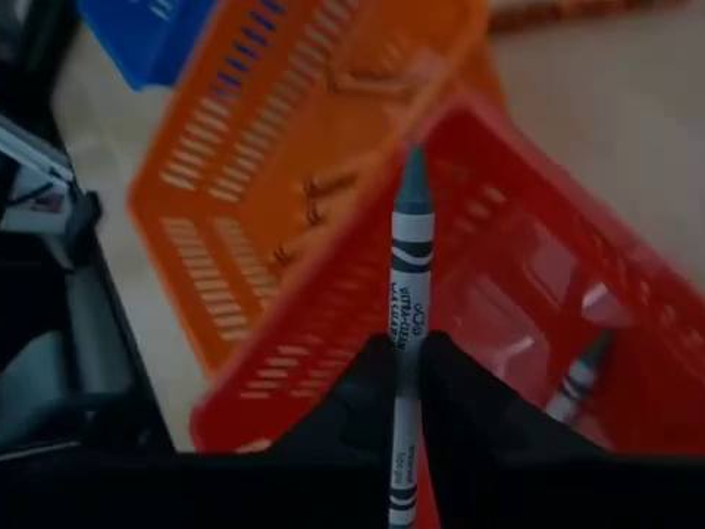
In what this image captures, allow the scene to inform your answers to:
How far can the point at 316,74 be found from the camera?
0.736 ft

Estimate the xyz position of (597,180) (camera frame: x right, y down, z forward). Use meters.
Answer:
(0.077, -0.026, 0.148)

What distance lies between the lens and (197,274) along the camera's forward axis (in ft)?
0.705

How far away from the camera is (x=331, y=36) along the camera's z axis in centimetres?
21.5

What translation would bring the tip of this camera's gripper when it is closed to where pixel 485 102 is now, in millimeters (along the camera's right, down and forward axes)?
(18, -57, 2)

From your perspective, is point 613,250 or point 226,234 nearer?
point 613,250

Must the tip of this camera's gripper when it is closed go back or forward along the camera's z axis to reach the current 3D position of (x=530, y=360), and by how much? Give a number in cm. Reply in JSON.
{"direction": "forward", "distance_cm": 4.5}

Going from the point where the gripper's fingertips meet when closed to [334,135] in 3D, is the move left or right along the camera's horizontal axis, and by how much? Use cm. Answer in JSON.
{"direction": "left", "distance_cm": 2.2}

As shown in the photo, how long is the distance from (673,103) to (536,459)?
0.129 meters

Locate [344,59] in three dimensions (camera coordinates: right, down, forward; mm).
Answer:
(-4, -93, 217)

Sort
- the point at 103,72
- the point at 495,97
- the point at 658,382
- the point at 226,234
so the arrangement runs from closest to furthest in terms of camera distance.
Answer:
the point at 658,382, the point at 495,97, the point at 226,234, the point at 103,72

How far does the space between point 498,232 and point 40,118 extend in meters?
0.458

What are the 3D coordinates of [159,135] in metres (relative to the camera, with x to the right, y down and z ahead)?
(-0.086, -0.057, 0.216)

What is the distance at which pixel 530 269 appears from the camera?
15.6 centimetres

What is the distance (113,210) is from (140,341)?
106 millimetres

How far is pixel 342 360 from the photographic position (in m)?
0.193

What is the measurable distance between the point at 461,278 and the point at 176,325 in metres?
0.195

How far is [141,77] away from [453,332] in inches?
7.32

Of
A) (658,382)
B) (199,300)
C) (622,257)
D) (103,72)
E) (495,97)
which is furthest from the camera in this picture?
(103,72)

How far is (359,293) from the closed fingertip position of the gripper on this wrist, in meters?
0.057

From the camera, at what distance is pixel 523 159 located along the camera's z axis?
4.17 inches

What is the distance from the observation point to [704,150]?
5.13 inches

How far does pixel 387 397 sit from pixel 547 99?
0.131 metres

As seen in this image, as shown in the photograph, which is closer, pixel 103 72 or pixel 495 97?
pixel 495 97

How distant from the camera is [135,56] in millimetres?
256

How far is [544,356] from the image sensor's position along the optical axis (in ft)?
0.496

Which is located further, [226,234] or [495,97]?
[226,234]
